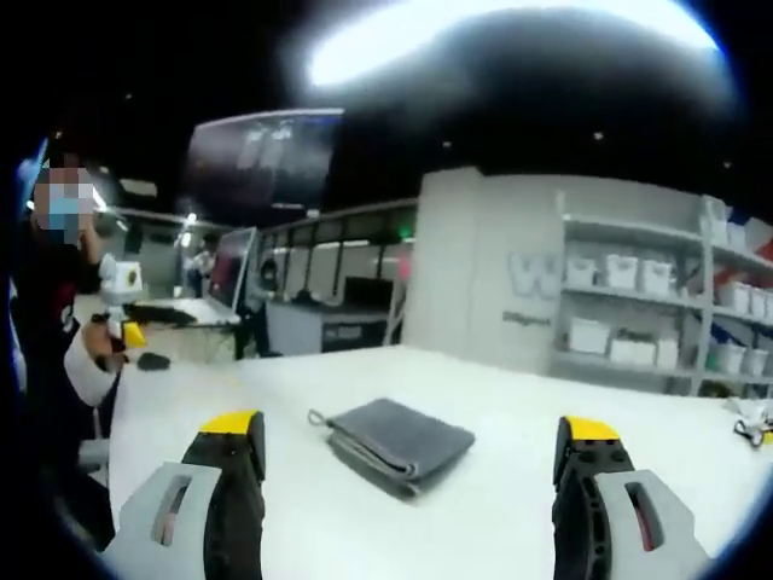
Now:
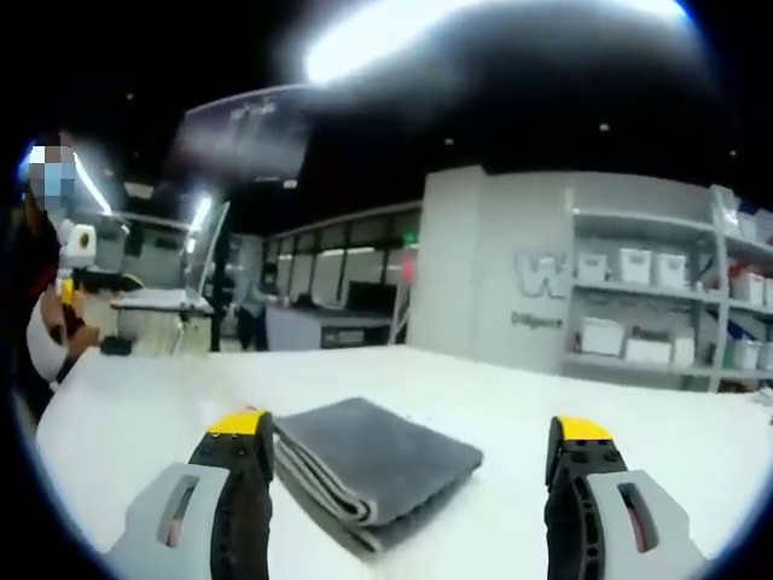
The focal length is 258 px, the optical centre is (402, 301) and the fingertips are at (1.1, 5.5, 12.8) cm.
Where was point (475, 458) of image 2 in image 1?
[468, 439]
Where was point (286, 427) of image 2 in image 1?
[344, 423]
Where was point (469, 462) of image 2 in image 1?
[464, 442]
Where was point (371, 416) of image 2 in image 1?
[397, 411]
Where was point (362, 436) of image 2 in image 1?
[395, 426]
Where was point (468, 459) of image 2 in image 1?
[463, 440]
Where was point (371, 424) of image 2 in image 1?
[399, 418]
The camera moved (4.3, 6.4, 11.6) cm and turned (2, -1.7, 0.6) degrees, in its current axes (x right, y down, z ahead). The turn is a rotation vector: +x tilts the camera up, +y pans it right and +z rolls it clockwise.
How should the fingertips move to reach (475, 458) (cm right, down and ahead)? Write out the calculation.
In image 1: (468, 439)
Lens distortion: too large to triangulate
Depth ≈ 21.5 cm
Right of the camera ≈ 7.3 cm
Down from the camera ≈ 15.7 cm
From the fingertips = (right, down, depth) - fingertips = (7.3, 15.7, 21.5) - (1.1, 5.5, 12.8) = (6.2, 10.2, 8.7) cm
Would closing now pinch that exact spot? no
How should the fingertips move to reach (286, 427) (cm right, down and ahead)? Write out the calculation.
In image 1: (344, 423)
Lens distortion: too large to triangulate
Depth ≈ 22.8 cm
Right of the camera ≈ -12.2 cm
Down from the camera ≈ 13.3 cm
From the fingertips = (right, down, depth) - fingertips = (-12.2, 13.3, 22.8) - (1.1, 5.5, 12.8) = (-13.3, 7.8, 10.0) cm
Would closing now pinch that exact spot? no
